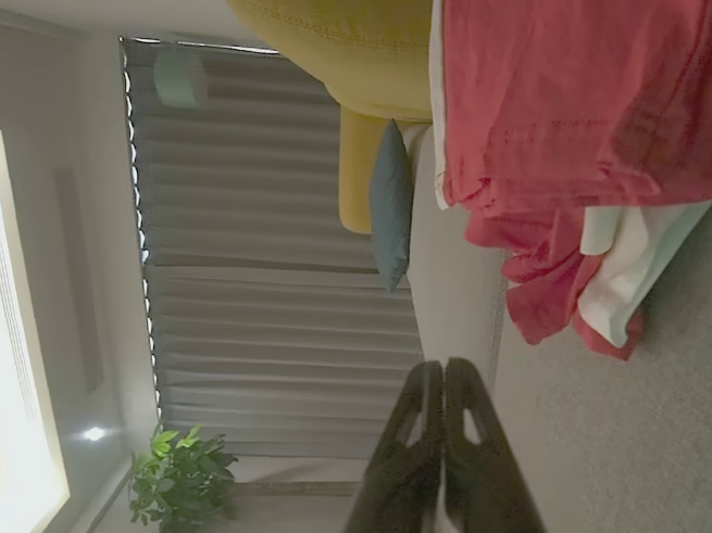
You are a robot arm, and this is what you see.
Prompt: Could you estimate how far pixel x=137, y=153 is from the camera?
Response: I'd say 398 centimeters.

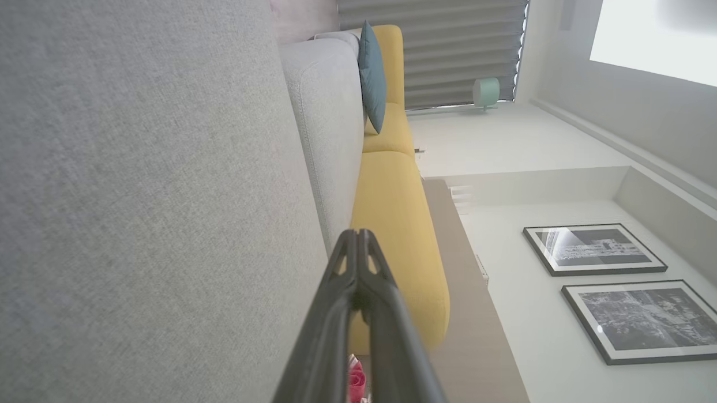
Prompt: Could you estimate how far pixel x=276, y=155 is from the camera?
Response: I'd say 31 centimeters.

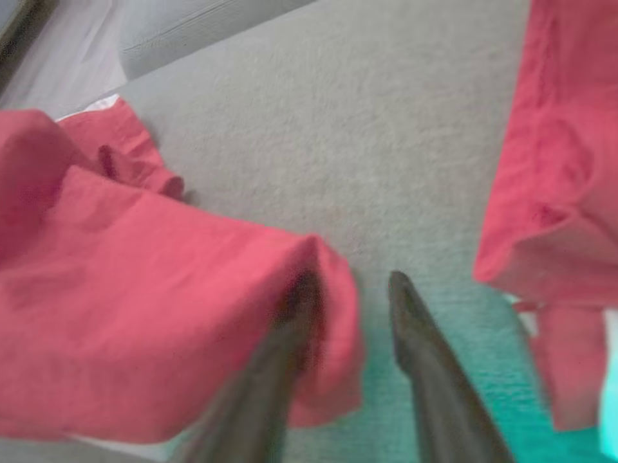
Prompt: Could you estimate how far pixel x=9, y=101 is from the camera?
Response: I'd say 185 centimeters.

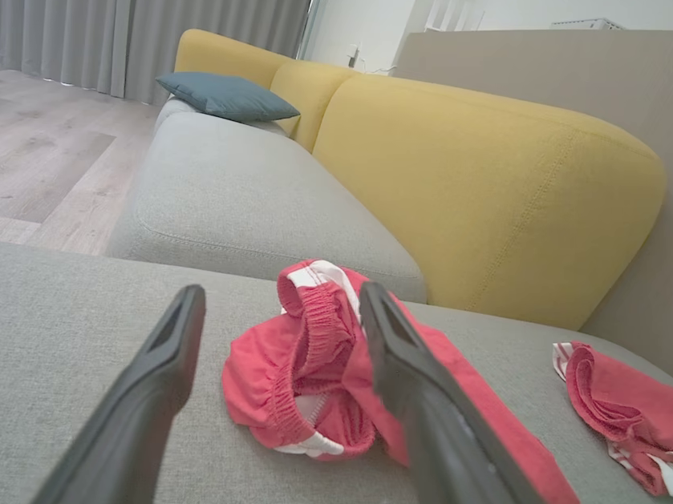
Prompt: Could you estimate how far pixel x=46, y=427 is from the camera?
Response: I'd say 20 centimeters.

